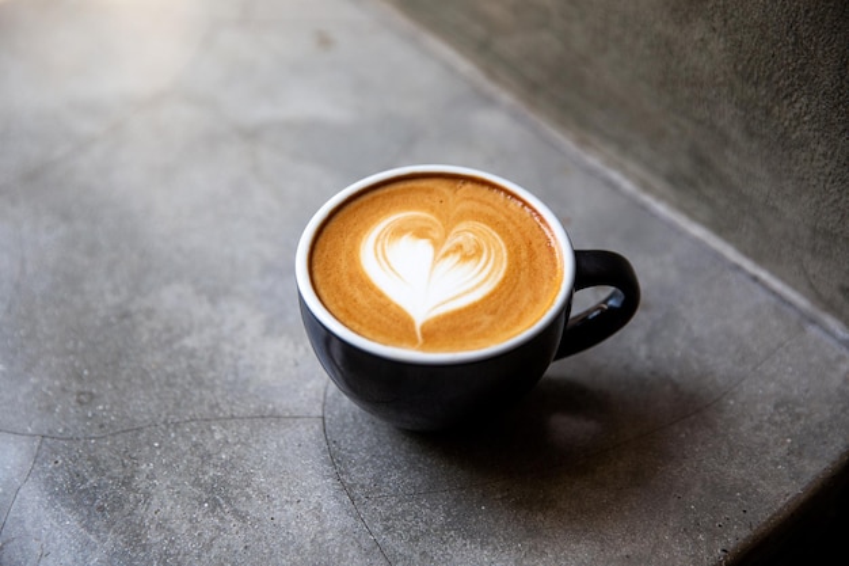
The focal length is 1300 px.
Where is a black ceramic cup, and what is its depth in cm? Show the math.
Location: (472, 369)
Edge pixels: (320, 359), (638, 302)
Size in pixels = sqrt((638 - 320)**2 + (359 - 302)**2) = 323 px
True size ~ 11.2 cm
Distance from the camera = focal length * true size / size in pixels = 1300 * 11.2 / 323 = 45.1 cm
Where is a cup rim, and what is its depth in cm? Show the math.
Location: (430, 354)
Edge pixels: (294, 270), (574, 270)
Size in pixels = 574 - 294 = 280 px
True size ~ 9.7 cm
Distance from the camera = focal length * true size / size in pixels = 1300 * 9.7 / 280 = 45.0 cm
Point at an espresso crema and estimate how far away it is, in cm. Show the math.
Location: (437, 263)
Edge pixels: (309, 261), (562, 266)
Size in pixels = sqrt((562 - 309)**2 + (266 - 261)**2) = 253 px
True size ~ 9.1 cm
Distance from the camera = focal length * true size / size in pixels = 1300 * 9.1 / 253 = 46.8 cm
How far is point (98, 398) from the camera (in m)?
0.52
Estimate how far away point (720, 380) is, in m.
0.53
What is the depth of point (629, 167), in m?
0.62
